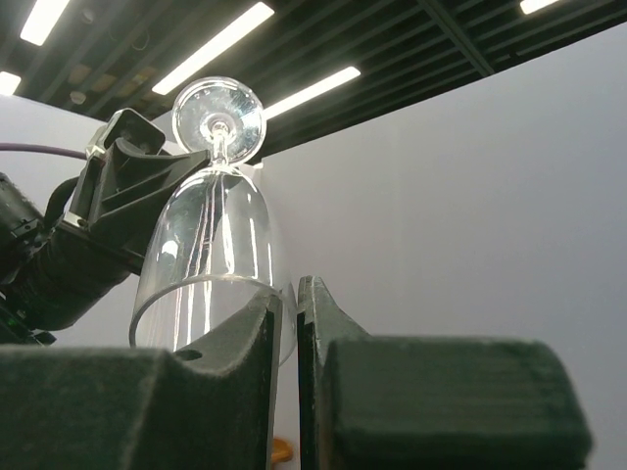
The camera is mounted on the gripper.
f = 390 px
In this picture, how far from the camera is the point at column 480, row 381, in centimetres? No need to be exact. 3 centimetres.
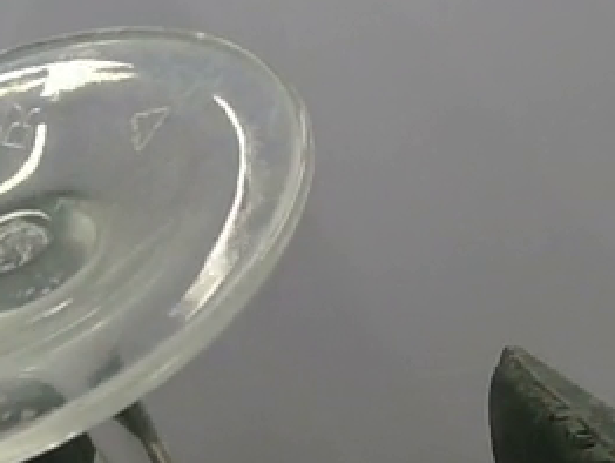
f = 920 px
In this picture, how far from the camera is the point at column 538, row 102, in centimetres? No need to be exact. 72 centimetres.
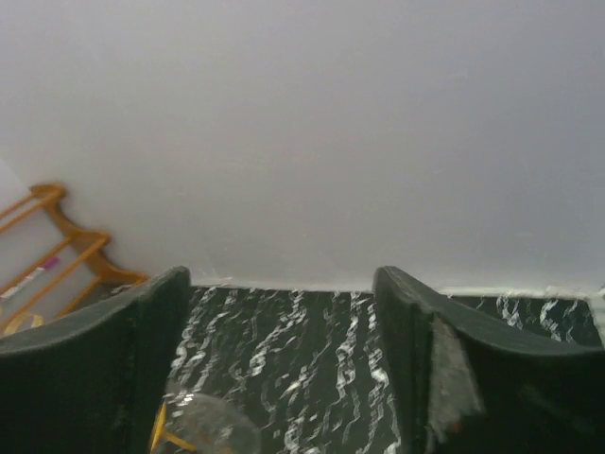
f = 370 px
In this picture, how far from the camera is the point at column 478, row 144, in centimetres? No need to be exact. 52 centimetres.
